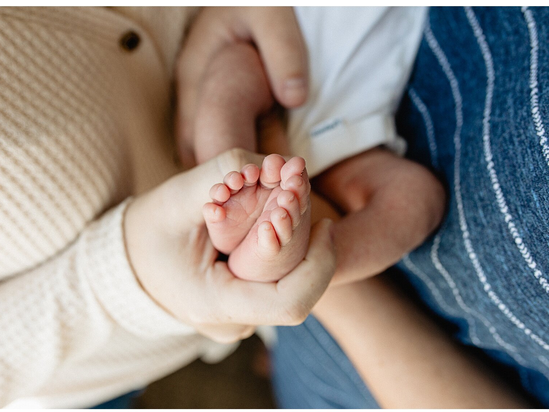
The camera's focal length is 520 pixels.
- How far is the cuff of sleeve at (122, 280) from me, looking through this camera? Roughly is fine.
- 0.34 m.
